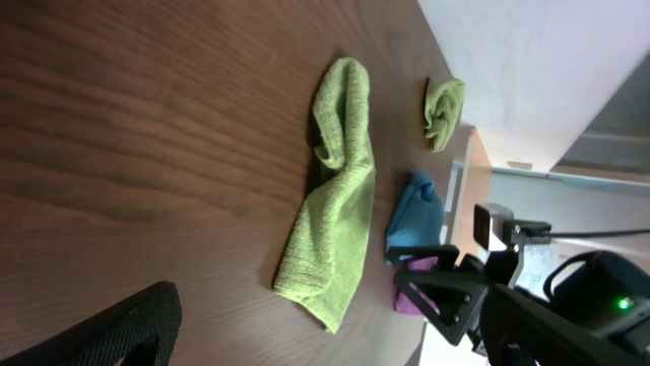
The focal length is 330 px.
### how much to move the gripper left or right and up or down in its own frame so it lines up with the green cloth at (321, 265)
6mm left / 156mm down

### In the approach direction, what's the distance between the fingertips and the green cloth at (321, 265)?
Approx. 200mm

